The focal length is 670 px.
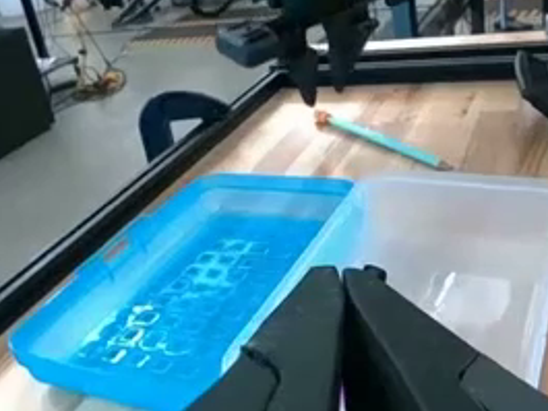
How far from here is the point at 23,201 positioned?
286.6 cm

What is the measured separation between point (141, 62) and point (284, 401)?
4543mm

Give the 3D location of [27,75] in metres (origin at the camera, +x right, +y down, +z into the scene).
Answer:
(-1.291, -0.686, 3.521)

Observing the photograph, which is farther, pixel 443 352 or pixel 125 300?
pixel 125 300

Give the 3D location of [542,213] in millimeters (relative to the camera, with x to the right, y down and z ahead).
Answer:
(159, 5, 392)

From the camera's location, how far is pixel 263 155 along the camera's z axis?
61.7cm

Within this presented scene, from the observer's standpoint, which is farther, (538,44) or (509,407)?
(538,44)

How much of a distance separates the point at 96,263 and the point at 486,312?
0.764 feet

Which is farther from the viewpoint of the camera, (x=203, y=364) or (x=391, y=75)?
(x=391, y=75)

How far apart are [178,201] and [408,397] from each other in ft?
1.409

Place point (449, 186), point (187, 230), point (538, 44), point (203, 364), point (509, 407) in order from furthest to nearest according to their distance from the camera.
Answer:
1. point (538, 44)
2. point (187, 230)
3. point (449, 186)
4. point (203, 364)
5. point (509, 407)

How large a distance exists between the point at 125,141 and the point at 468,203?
3.041m

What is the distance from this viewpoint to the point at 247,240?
1.533 ft

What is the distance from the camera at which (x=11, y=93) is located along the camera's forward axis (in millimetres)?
3428

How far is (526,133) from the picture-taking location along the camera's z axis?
0.558m

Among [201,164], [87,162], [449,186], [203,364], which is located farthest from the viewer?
[87,162]

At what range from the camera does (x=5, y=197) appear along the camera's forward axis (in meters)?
2.952

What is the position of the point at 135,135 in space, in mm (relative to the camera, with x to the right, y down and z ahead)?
(-695, -356, 3379)

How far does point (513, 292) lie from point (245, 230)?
0.189 m

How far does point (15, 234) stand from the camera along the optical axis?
2586 mm

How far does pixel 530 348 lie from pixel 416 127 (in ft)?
1.057

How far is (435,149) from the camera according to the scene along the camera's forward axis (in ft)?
1.857

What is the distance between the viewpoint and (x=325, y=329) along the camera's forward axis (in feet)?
0.266
